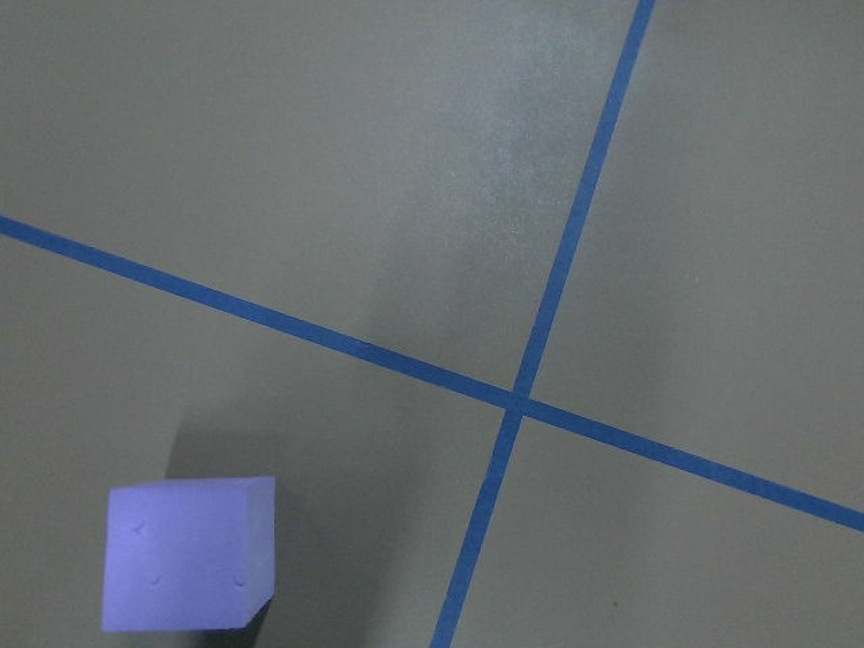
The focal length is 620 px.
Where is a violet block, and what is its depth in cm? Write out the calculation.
Pixel: (191, 560)
Endpoints: (105, 554), (273, 554)
Size in pixels = 273 - 105 = 168 px
True size ≈ 7.8 cm
Distance from the camera = focal length × true size / size in pixels = 620 × 7.8 / 168 = 28.8 cm
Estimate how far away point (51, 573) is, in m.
0.326
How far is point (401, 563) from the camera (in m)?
0.333
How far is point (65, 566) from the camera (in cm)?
32.7
